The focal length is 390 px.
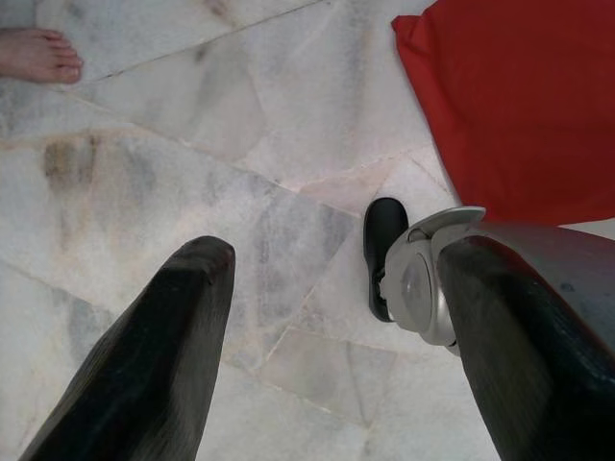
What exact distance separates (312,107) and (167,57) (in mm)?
254

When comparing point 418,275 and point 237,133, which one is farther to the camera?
point 237,133

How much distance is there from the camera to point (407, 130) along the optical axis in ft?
2.000

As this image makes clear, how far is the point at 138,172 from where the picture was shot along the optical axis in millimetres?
650

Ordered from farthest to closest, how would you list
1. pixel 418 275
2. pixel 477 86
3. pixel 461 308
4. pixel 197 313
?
pixel 477 86 > pixel 418 275 > pixel 461 308 > pixel 197 313

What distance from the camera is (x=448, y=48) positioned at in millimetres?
524

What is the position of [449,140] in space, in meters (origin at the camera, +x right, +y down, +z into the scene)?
(0.209, -0.136, 0.576)

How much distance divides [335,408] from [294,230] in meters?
0.302

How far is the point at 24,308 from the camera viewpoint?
2.244 feet

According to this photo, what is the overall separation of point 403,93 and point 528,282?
59.2 centimetres

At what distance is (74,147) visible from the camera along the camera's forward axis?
0.657 meters

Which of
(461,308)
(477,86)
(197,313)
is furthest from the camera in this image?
(477,86)

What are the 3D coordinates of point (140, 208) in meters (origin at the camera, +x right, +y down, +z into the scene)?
(-0.284, -0.038, 0.653)

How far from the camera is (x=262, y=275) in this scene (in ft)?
2.099

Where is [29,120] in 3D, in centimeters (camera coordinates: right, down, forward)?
(-47.7, -19.0, 66.0)

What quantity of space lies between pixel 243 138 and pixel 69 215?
33.0cm

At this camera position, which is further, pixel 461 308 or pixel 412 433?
pixel 412 433

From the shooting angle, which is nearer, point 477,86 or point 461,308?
point 461,308

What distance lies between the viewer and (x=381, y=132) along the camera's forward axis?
61.3 cm

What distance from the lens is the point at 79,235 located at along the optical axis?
0.666 meters

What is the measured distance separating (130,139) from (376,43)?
1.413 feet

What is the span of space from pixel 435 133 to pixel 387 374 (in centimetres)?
39.0

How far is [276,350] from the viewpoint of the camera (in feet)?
2.107
